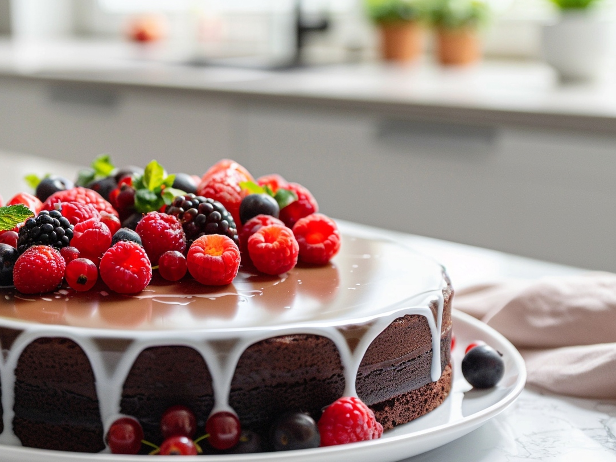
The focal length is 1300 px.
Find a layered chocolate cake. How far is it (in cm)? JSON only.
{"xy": [193, 347], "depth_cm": 48.2}
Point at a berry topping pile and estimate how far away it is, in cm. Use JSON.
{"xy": [131, 231], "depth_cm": 53.8}
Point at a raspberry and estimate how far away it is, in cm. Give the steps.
Pixel: (79, 198)
Edge pixels: (48, 196), (110, 204)
Apparent size = √((110 − 48)² + (204 − 196)²) = 63 px
True size ≈ 2.8 cm
Distance from the camera = focal length × true size / apparent size = 1300 × 2.8 / 63 = 57.8 cm
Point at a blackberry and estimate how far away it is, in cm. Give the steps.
Pixel: (202, 217)
Edge pixels: (171, 204), (237, 233)
Apparent size = √((237 − 171)² + (233 − 204)²) = 72 px
True size ≈ 3.1 cm
Distance from the camera = focal length × true size / apparent size = 1300 × 3.1 / 72 = 56.0 cm
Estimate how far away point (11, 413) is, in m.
0.501
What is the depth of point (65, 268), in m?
0.521
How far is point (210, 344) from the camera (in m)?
0.482
